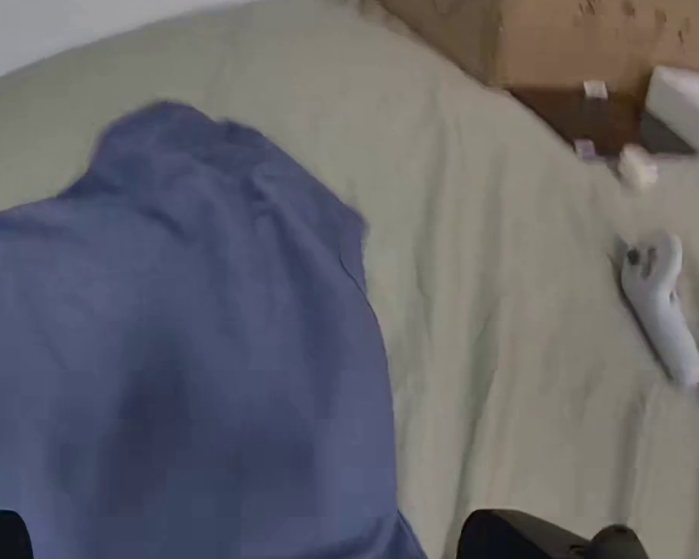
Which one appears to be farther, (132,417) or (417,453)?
(417,453)

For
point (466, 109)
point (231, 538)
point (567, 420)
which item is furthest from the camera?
point (466, 109)

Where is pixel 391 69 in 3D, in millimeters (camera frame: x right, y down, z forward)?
(71, -292, 572)

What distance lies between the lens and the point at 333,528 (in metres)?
0.20

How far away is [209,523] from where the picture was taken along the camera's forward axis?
202 mm

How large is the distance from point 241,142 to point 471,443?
337 millimetres

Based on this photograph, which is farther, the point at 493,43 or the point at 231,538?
the point at 493,43

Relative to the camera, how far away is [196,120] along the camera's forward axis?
445 mm

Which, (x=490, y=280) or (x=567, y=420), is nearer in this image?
(x=567, y=420)

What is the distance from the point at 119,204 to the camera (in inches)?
14.90

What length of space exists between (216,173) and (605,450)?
38.4cm

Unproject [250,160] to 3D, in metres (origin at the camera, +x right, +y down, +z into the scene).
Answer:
(-0.087, -0.110, 0.384)

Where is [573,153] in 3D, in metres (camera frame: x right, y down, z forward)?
(0.265, -0.147, 0.463)

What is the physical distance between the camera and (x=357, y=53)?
23.89 inches

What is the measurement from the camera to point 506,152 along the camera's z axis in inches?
17.69

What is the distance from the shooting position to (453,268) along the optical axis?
1.123 ft

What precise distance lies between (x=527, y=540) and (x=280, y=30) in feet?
2.61

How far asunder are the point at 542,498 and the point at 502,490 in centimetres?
2.8

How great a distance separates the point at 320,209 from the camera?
14.10 inches

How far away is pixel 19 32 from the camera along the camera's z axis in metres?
0.71

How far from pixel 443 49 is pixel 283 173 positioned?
1.382ft

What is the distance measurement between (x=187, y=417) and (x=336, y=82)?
46.5cm

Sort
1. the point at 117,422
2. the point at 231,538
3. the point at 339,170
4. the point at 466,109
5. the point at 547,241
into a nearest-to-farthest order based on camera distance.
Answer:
1. the point at 231,538
2. the point at 117,422
3. the point at 547,241
4. the point at 339,170
5. the point at 466,109
